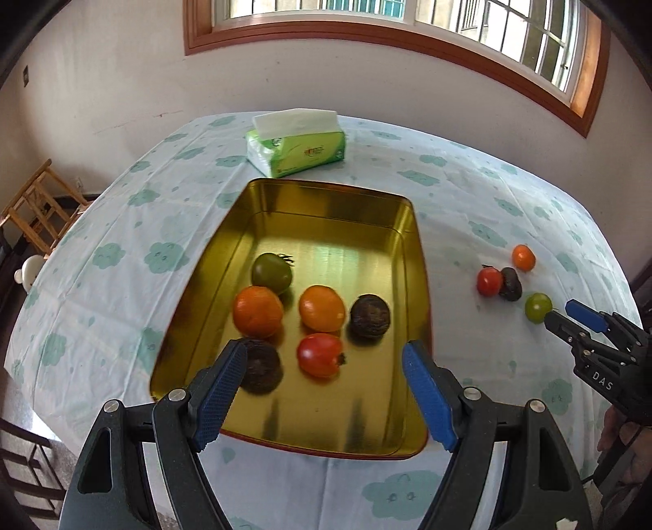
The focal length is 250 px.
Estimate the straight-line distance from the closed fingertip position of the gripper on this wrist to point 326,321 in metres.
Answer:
0.057

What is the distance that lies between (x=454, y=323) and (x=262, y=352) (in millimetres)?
175

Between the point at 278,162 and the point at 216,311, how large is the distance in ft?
0.723

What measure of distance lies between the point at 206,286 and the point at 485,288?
271 millimetres

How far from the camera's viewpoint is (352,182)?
1.117ft

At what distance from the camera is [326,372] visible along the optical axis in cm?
16.5

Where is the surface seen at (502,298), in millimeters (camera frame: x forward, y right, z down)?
(236, 205, 24)

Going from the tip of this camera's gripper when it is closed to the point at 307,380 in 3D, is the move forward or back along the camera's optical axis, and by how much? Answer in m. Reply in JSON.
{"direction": "forward", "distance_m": 0.050}

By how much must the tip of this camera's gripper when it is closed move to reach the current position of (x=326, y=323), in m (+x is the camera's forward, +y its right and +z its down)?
(0.057, 0.002, 0.000)

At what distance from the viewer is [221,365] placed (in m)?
0.087

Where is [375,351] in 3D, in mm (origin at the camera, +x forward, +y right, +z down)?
(197, 42, 61)

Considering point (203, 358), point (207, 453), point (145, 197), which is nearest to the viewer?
point (207, 453)

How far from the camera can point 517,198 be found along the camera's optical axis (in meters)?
0.385

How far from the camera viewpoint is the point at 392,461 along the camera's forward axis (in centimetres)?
14.4

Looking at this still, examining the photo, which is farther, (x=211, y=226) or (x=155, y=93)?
(x=155, y=93)

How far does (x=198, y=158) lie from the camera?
1.257ft

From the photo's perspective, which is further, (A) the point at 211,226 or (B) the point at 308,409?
(A) the point at 211,226

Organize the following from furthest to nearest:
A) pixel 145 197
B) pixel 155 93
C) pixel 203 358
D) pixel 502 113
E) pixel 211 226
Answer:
pixel 155 93 → pixel 502 113 → pixel 145 197 → pixel 211 226 → pixel 203 358

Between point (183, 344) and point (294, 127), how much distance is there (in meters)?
0.302

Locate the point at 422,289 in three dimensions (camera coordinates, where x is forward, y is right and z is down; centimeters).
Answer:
(18.4, 7.6, 0.9)

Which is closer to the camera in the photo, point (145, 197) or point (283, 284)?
point (283, 284)

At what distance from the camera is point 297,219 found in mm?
284

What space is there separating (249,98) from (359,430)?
0.963 metres

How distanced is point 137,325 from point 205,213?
16.4 centimetres

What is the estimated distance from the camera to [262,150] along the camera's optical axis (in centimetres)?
31.1

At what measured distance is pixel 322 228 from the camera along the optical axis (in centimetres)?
27.8

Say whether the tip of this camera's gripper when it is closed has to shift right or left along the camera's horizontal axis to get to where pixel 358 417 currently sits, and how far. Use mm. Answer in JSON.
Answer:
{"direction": "right", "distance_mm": 26}
